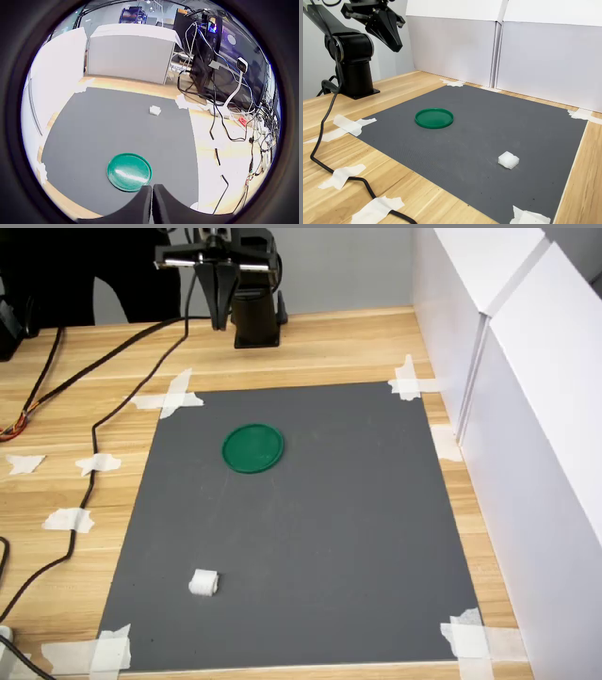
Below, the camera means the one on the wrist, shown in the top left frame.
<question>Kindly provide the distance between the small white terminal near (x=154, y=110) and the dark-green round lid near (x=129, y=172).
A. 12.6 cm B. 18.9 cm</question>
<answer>B</answer>
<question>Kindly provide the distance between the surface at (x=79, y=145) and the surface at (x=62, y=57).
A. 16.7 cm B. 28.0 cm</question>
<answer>B</answer>
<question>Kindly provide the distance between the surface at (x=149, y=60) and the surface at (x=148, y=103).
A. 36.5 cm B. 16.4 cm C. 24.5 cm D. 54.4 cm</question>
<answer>B</answer>
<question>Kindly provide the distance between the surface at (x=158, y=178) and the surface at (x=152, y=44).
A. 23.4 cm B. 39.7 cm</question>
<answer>B</answer>
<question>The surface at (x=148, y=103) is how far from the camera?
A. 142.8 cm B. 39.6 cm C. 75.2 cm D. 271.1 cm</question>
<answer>B</answer>
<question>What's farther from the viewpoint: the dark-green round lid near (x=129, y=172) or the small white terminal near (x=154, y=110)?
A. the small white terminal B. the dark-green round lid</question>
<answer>A</answer>
